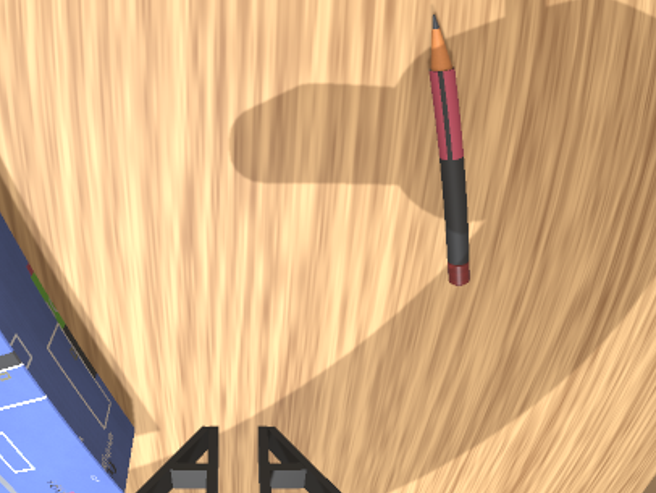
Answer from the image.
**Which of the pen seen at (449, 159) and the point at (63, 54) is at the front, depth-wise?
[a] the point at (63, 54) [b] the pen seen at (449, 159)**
[a] the point at (63, 54)

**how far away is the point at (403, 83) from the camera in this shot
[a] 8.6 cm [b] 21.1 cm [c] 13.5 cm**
[b] 21.1 cm

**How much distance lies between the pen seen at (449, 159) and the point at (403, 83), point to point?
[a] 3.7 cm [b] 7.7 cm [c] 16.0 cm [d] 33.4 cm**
[a] 3.7 cm

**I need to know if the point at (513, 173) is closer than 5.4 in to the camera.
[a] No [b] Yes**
[a] No

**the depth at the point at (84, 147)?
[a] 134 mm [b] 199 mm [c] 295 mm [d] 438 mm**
[b] 199 mm

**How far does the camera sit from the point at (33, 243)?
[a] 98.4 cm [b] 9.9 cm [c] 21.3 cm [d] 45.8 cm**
[c] 21.3 cm

